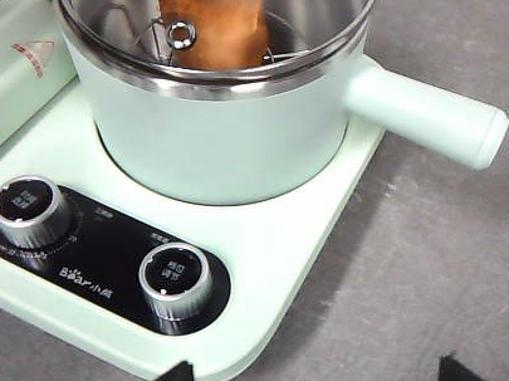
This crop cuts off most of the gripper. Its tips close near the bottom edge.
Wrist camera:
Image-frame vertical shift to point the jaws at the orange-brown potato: up
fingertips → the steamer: 167 mm
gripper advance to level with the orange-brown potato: 191 mm
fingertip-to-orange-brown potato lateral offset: left by 50 mm
